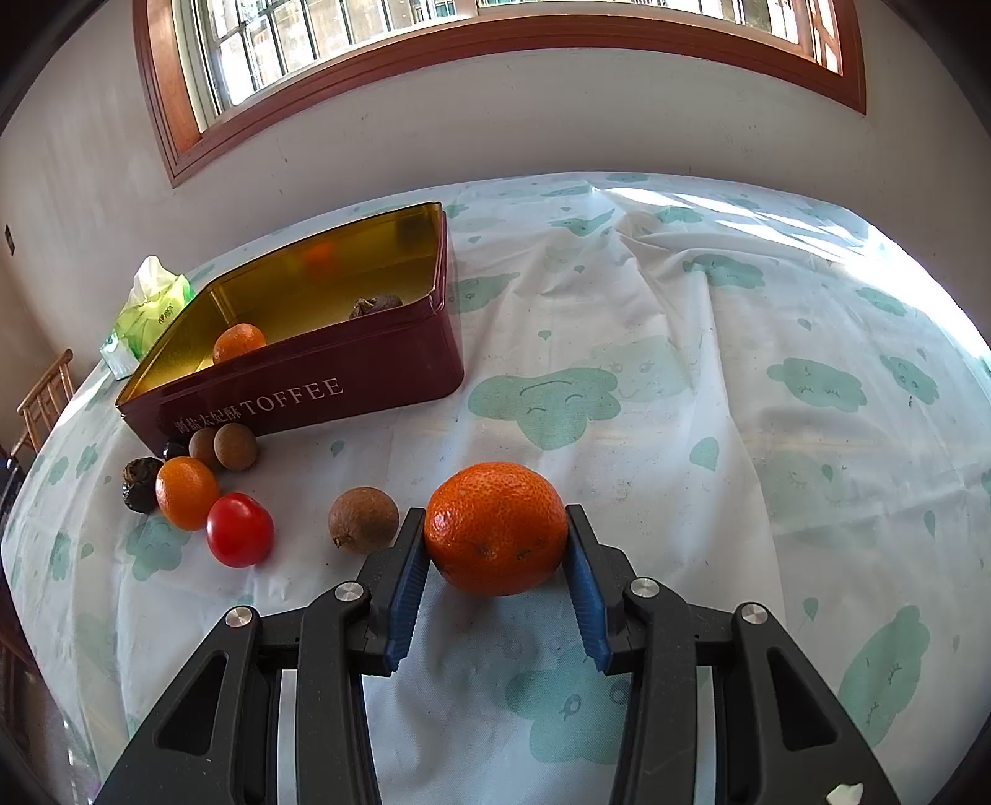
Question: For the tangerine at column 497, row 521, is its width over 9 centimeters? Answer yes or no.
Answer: no

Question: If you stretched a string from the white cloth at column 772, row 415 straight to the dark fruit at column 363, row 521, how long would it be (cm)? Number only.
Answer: 17.7

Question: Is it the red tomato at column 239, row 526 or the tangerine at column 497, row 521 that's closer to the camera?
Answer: tangerine

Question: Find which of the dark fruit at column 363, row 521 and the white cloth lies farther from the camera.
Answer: white cloth

